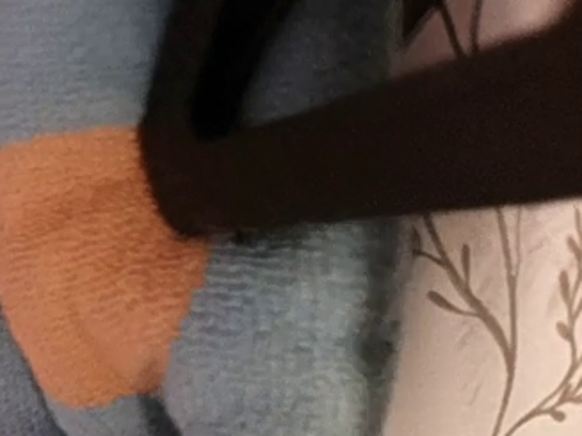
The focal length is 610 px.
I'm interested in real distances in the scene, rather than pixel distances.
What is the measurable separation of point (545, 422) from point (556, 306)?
0.027m

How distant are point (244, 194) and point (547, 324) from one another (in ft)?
0.279

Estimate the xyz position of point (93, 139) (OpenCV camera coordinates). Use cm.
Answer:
(-2.4, -0.9, 7.1)

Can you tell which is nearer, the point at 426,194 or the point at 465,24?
the point at 426,194

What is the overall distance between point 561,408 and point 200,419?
9.0cm

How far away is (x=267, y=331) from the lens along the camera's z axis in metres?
0.067

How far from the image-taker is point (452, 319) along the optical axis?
117 mm

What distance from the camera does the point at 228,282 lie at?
2.68 inches

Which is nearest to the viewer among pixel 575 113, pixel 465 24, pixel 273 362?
pixel 575 113

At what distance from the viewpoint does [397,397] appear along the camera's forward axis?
118 millimetres

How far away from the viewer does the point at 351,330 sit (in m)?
0.069

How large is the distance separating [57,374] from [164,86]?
0.042 m

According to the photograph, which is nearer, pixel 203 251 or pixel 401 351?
pixel 203 251

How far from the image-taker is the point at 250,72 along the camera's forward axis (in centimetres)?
6.9

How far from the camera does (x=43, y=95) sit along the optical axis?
0.071m

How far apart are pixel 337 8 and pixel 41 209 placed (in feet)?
0.145

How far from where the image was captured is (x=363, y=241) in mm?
70

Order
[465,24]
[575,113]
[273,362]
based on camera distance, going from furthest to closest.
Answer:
[465,24], [273,362], [575,113]

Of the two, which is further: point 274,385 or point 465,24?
point 465,24

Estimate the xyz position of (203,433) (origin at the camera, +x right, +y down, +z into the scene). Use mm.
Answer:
(-10, 26, 70)

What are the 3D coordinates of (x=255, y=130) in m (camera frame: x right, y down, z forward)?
(-0.004, -0.009, 0.060)

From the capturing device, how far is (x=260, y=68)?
0.069 meters
